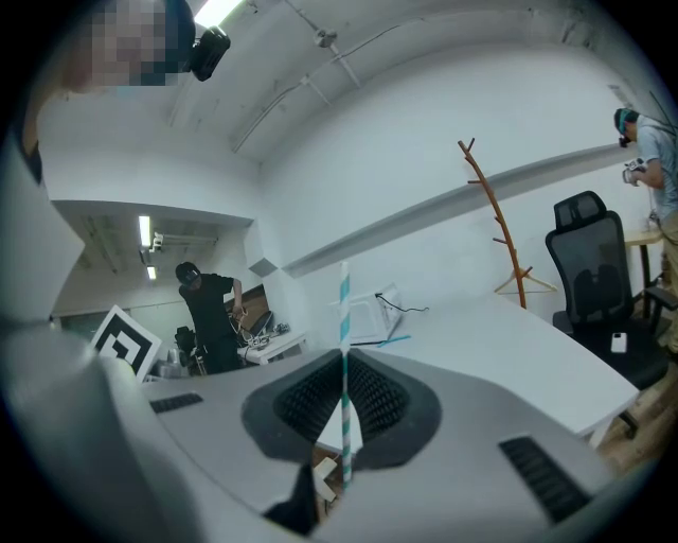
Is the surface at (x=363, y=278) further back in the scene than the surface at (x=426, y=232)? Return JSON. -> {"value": true}
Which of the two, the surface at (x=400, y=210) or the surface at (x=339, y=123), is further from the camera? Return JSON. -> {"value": "surface at (x=339, y=123)"}
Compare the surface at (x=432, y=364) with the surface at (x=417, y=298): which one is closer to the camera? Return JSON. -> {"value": "surface at (x=432, y=364)"}
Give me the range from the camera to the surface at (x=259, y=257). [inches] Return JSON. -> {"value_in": 65.1}
